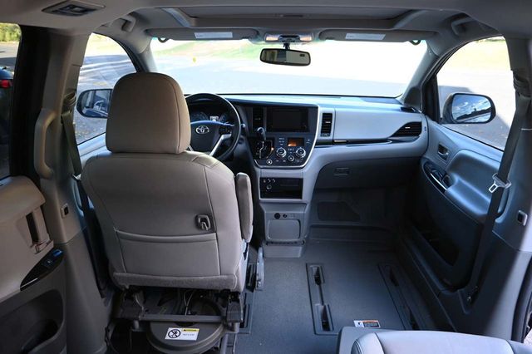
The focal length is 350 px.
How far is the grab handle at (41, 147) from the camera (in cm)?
112.0
